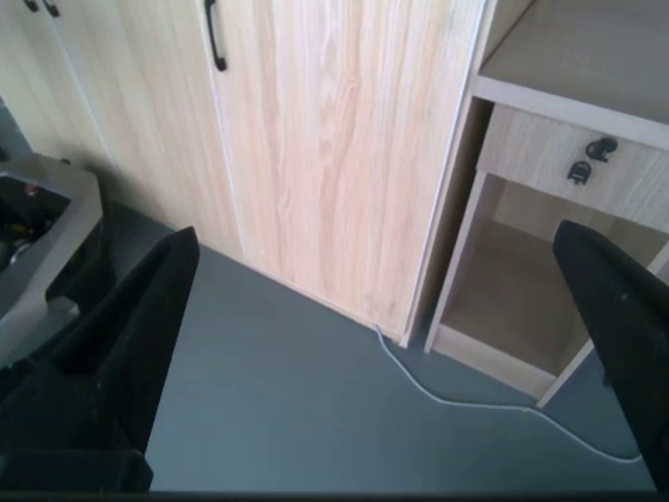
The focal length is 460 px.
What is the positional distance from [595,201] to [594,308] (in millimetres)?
594

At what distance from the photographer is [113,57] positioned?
87.7 cm

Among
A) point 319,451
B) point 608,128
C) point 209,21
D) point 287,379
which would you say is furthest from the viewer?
point 287,379

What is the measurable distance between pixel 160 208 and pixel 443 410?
0.832 metres

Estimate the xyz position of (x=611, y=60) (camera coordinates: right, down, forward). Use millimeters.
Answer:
(368, -254, 612)

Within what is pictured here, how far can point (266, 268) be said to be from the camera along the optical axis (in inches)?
42.79

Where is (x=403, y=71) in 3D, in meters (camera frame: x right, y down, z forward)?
(0.093, -0.242, 0.621)

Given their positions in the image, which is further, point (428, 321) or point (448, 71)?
point (428, 321)

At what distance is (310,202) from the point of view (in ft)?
2.853

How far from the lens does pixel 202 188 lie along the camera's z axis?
1.008 meters

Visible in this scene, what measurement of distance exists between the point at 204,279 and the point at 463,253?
2.186 ft

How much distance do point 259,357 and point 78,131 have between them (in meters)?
0.706

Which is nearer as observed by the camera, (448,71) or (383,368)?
(448,71)

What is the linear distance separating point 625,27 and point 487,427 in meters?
0.771

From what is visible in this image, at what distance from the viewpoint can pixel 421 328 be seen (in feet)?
3.451

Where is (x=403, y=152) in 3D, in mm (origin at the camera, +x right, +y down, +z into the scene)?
(105, -149, 701)

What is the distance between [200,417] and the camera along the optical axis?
95.8cm

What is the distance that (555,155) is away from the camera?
23.85 inches

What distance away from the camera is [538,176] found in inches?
25.03

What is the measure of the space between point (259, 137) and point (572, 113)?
500mm

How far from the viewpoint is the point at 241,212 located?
0.994 metres

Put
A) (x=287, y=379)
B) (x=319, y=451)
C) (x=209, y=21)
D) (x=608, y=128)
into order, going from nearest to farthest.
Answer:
(x=608, y=128), (x=209, y=21), (x=319, y=451), (x=287, y=379)
